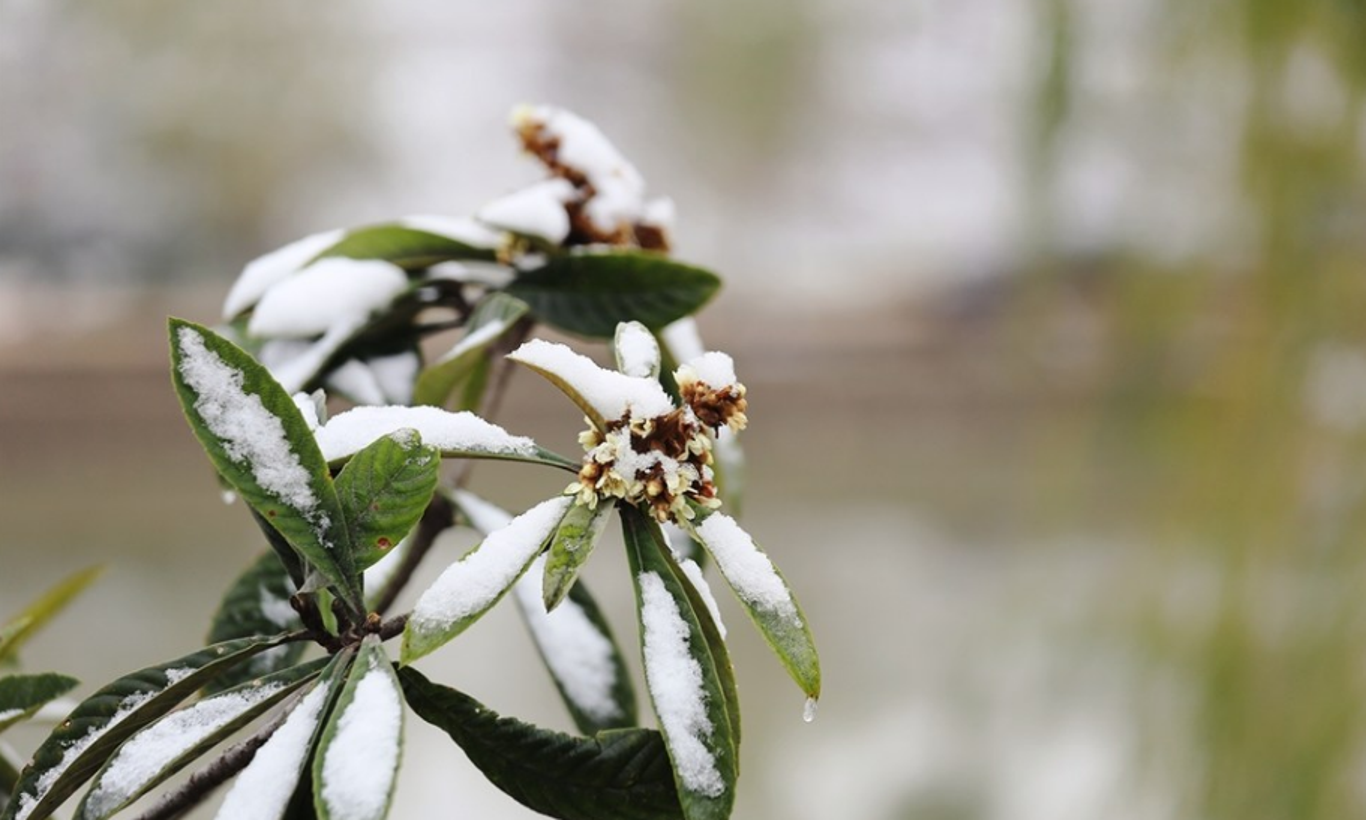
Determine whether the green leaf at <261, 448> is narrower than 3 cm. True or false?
false
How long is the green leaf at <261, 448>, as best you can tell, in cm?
I'd put the green leaf at <261, 448> at 15.5 cm.
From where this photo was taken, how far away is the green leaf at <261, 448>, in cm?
77.7 cm or so.
